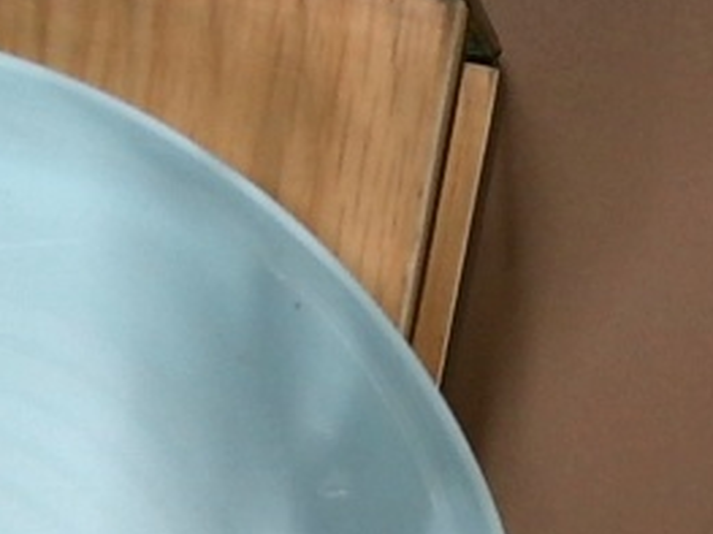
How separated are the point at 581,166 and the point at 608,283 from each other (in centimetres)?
3.5

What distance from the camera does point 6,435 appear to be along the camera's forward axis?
0.159 meters

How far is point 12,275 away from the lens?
0.496 ft

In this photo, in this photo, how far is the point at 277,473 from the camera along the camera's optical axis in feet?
0.498

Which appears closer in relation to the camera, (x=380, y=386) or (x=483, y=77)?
(x=380, y=386)

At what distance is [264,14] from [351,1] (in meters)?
0.012

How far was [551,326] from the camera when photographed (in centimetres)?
30.3

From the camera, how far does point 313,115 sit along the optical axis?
0.146 metres

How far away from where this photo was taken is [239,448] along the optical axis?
0.153 meters

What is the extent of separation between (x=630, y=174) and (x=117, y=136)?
0.622 feet

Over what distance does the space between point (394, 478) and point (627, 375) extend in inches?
6.80

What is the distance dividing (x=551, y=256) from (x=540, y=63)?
0.180ft

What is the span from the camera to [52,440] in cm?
15.8

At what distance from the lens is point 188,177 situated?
141mm

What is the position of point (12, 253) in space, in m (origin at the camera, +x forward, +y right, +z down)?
(0.150, -0.046, -0.002)

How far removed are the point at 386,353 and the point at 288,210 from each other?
0.024 m

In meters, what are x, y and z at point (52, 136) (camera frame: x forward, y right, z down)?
(0.140, -0.038, -0.016)

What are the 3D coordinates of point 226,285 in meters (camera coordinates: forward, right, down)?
(0.147, -0.017, 0.003)

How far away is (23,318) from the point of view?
15.4cm

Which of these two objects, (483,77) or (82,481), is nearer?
(82,481)
